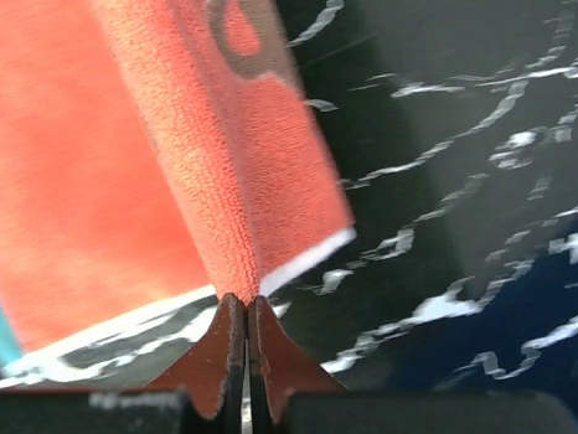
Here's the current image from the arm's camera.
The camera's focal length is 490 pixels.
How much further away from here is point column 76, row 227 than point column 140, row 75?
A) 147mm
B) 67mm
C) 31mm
B)
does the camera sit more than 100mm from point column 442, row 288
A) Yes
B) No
A)
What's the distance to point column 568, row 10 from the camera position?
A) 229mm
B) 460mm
A)
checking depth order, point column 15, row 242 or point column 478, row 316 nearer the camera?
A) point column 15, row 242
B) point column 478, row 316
A)
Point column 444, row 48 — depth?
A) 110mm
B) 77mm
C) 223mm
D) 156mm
C)
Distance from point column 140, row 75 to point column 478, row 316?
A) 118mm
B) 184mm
B)
